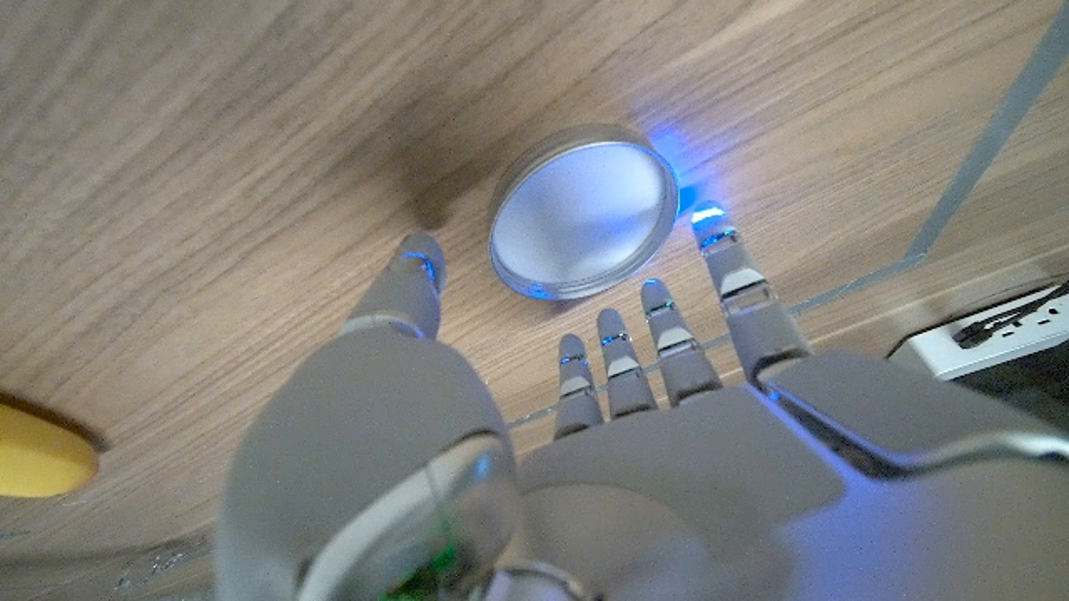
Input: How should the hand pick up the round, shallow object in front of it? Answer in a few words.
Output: Pinch its rim from opposite sides
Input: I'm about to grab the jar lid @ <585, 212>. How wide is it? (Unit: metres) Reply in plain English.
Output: A grasp on the jar lid @ <585, 212> requires a jaw opening of about 0.083 m.
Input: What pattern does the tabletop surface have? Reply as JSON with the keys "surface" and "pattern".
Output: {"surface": "tabletop", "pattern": "wood grain"}
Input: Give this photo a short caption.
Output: Robot hand reaching for a round lid
